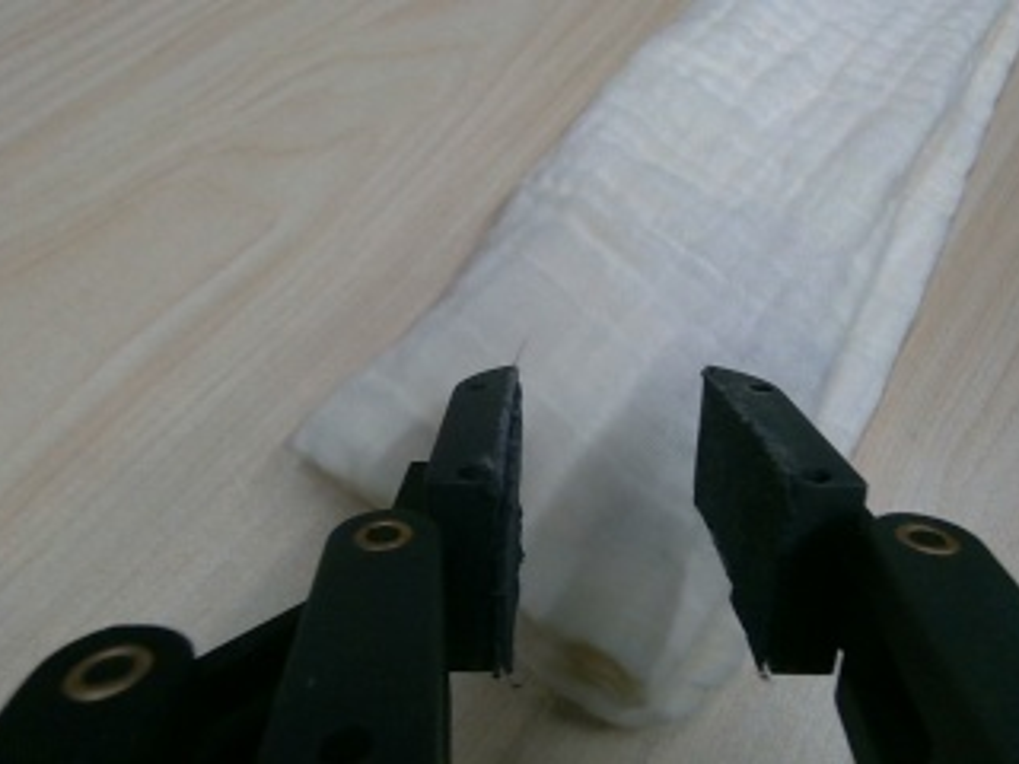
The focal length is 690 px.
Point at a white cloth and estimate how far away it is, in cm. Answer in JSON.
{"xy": [718, 233], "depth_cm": 16.0}
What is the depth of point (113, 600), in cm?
11.6
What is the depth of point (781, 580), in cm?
7.4
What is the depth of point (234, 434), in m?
0.130
